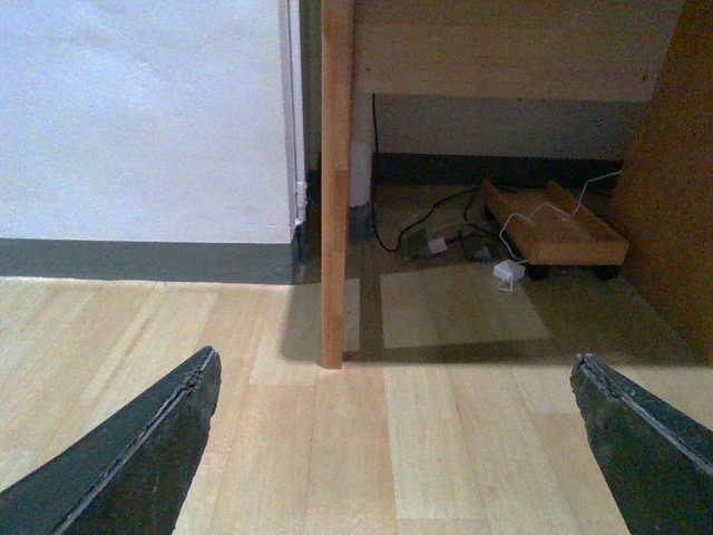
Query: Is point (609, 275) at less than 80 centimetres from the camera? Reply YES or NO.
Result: NO
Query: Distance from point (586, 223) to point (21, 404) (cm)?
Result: 128 centimetres
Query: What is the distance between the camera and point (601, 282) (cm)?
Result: 114 centimetres
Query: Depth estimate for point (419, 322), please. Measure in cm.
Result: 97 centimetres
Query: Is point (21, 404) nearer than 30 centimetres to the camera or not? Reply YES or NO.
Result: NO
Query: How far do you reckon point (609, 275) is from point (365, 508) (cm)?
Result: 89 centimetres
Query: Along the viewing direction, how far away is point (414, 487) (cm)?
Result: 63 centimetres
